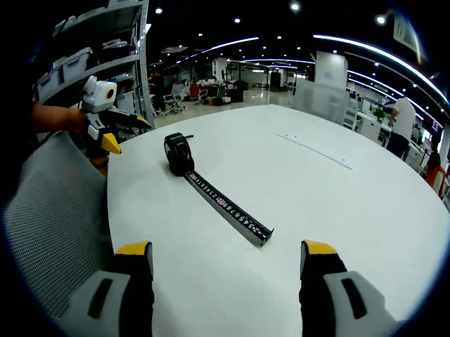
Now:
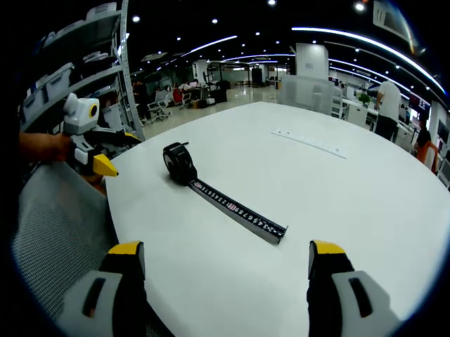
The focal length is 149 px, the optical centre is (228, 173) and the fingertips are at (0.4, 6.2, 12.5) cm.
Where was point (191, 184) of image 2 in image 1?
[186, 175]
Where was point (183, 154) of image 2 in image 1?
[181, 145]
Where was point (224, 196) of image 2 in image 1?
[215, 190]
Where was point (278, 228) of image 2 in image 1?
[264, 230]
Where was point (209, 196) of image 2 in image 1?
[201, 188]
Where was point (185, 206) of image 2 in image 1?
[177, 196]
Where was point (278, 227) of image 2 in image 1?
[264, 228]
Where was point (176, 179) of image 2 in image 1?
[173, 168]
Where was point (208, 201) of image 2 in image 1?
[199, 194]
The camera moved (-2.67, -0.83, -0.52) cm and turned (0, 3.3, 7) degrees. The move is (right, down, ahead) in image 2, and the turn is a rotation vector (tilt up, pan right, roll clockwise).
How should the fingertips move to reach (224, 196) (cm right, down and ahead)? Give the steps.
Match in image 1: (215, 190)
Lens distortion: small
Without the rotation = (215, 190) rotated by (0, -3.3, -7) degrees = (209, 192)
Parallax in x = 209 − 224 = -15 px
Pixels from centre = 209 − 228 = -19 px
Depth = (focal length × move right − pixels from centre × move ahead) / parallax = (149 × (-2.67) − (-19) × (-0.52)) / (-15) = (-397.83 − 9.88) / (-15) = -407.71 / (-15) = 27.2 cm
Right of the camera ≈ -0.6 cm
Down from the camera ≈ 4.4 cm
Offset = (right, down, depth) − fingertips = (-0.6, 4.4, 27.2) − (0.4, 6.2, 12.5) = (-1.0, -1.8, 14.7) cm
Between the fingers? no
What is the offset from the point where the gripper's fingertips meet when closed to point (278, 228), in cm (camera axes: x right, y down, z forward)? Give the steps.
Match in image 1: (264, 230)
Lens distortion: too large to triangulate
Depth by eye ≈ 20.5 cm
Right of the camera ≈ 7.7 cm
Down from the camera ≈ 8.4 cm
Offset = (right, down, depth) − fingertips = (7.7, 8.4, 20.5) − (0.4, 6.2, 12.5) = (7.3, 2.2, 8.0) cm
Between the fingers? no
